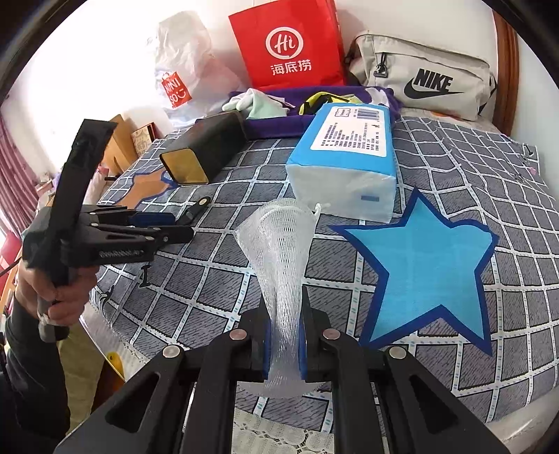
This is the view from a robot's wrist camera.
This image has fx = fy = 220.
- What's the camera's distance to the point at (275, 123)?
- 11.5 inches
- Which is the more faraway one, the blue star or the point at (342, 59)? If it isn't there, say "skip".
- the point at (342, 59)
